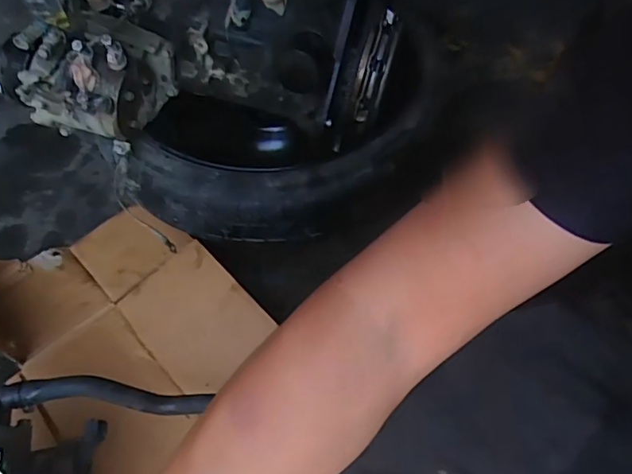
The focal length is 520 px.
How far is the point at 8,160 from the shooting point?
1020 millimetres

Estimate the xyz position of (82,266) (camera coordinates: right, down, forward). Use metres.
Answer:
(-0.382, 0.049, 0.844)

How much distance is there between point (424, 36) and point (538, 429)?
0.968 meters

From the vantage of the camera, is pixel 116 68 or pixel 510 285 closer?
pixel 510 285

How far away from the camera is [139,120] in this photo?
79.3 centimetres

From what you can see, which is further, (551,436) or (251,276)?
(251,276)

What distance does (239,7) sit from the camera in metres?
0.788

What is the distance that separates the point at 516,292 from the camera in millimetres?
259

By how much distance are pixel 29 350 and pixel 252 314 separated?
34.2 centimetres

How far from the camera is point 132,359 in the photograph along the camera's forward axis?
2.431 ft

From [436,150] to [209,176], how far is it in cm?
35.1

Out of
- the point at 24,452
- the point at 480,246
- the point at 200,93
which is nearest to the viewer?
the point at 480,246

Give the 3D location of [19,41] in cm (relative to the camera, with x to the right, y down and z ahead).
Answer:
(-38.5, -25.3, 67.9)

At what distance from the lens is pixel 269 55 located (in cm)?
81.7

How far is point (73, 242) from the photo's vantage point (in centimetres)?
88.7

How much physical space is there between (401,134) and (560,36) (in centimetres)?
59.0

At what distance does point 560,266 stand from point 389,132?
593mm

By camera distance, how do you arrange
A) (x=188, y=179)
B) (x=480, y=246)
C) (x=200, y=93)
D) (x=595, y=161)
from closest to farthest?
(x=595, y=161) < (x=480, y=246) < (x=188, y=179) < (x=200, y=93)

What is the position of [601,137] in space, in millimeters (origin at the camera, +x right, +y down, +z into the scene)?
(120, -41, 216)

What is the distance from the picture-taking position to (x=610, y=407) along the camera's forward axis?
0.353 meters

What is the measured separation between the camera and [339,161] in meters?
0.770

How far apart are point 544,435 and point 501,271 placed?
0.181m

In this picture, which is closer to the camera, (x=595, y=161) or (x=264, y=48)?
(x=595, y=161)
